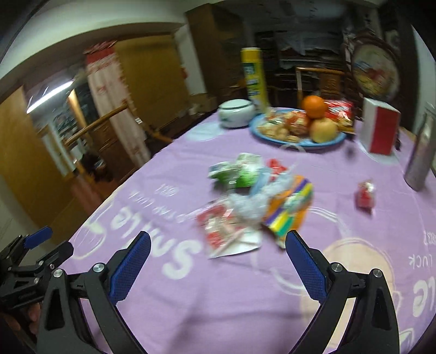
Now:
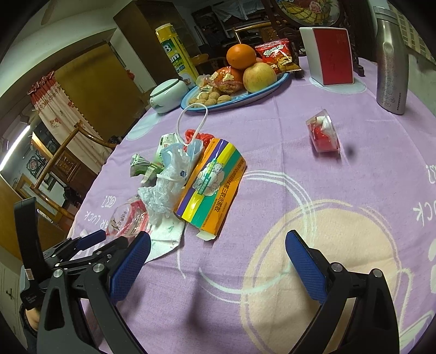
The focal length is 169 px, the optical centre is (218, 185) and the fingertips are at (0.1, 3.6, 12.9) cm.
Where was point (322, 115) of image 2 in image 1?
[369, 182]
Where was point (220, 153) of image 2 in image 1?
[303, 188]
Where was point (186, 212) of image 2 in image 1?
[274, 224]
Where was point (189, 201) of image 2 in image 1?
[277, 217]
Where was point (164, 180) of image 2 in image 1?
[269, 195]
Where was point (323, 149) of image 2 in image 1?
[363, 205]
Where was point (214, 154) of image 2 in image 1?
[299, 187]
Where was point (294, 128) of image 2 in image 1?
[346, 183]
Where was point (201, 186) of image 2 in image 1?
[289, 208]
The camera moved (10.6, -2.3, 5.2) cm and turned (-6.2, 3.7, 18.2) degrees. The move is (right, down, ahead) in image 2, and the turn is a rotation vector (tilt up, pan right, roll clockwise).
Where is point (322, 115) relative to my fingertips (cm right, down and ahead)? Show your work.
In image 1: (369, 182)
Lens distortion: too large to triangulate
Depth: about 15.6 cm
Right of the camera: about 12.0 cm
Down from the camera: about -8.1 cm
Offset = (right, down, depth) - fingertips = (12.0, -8.1, 15.6) - (0.1, 3.6, 12.9) = (11.9, -11.7, 2.7) cm
Between the fingers? no
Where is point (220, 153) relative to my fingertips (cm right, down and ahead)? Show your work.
In image 1: (303, 188)
Lens distortion: too large to triangulate
Depth: about 19.1 cm
Right of the camera = (x - centre x) * depth / focal length = (220 - 218) * 19.1 / 169 = 0.2 cm
Down from the camera = (y - centre y) * depth / focal length = (153 - 185) * 19.1 / 169 = -3.6 cm
Offset = (right, down, depth) - fingertips = (0.2, -3.6, 19.1) - (0.1, 3.6, 12.9) = (0.1, -7.2, 6.2) cm
Between the fingers? no
